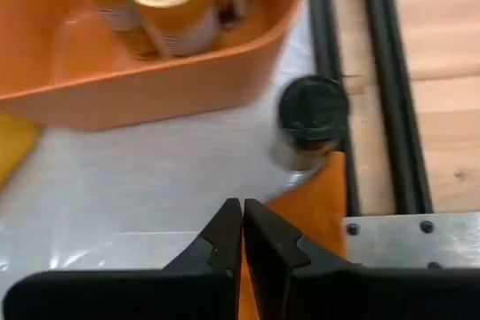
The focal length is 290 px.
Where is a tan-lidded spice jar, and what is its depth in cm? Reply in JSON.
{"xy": [180, 20], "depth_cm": 21.1}
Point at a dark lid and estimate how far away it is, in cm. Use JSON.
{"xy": [313, 105], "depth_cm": 17.8}
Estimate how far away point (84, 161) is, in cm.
30.5
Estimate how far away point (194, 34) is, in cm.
22.8
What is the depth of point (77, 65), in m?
0.326
